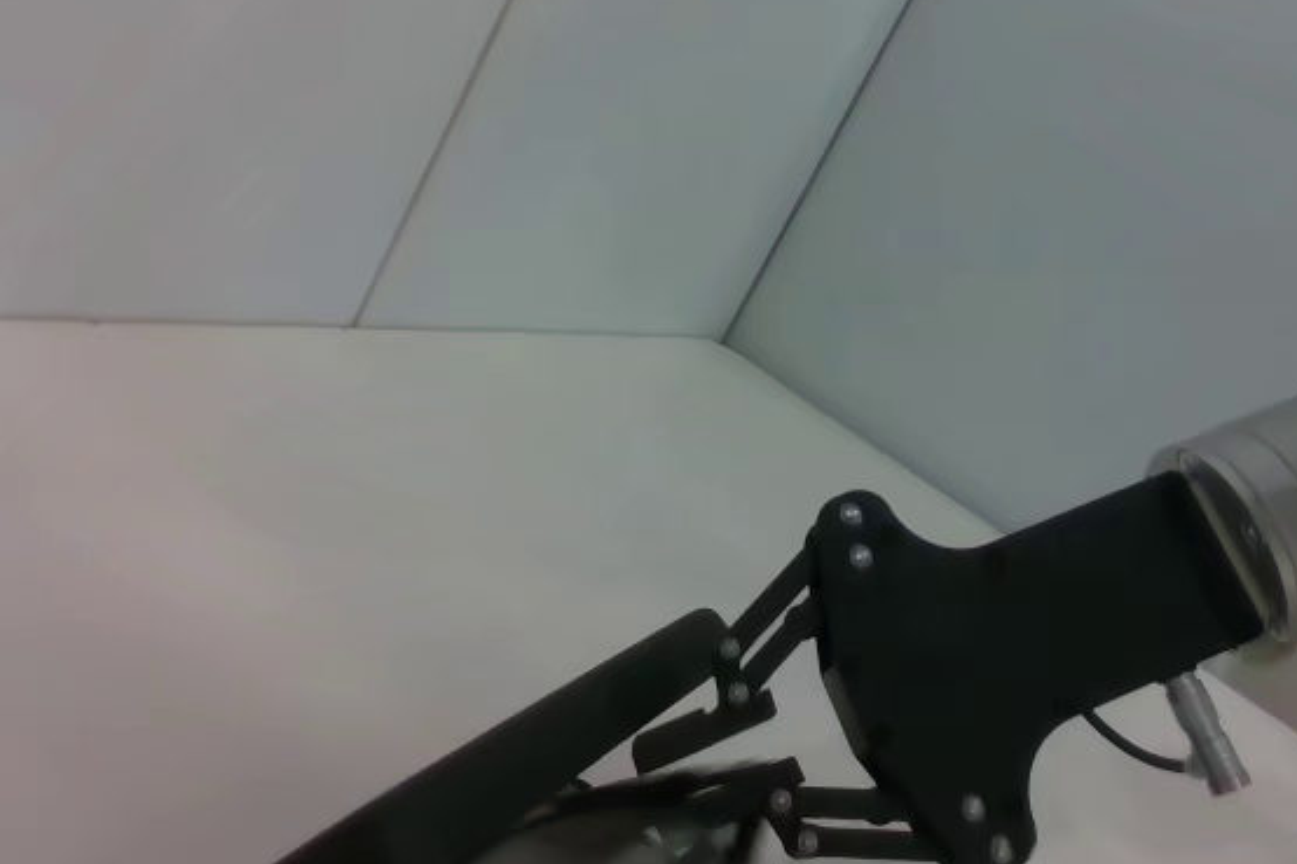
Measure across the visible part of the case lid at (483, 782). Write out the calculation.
Actual size ≈ 1.6 cm
Edge pixels: (461, 748), (510, 825)
Size in the image = √((510 − 461)² + (825 − 748)²) = 91 px
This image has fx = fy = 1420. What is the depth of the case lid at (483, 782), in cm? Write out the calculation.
Depth = focal length × actual size ÷ size in the image = 1420 × 1.6 ÷ 91 = 25.0 cm
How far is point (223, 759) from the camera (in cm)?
35.8
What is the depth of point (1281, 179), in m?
0.86
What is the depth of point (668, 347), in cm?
92.7
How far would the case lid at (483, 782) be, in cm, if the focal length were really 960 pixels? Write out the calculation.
Depth = focal length × actual size ÷ size in the image = 960 × 1.6 ÷ 91 = 16.9 cm
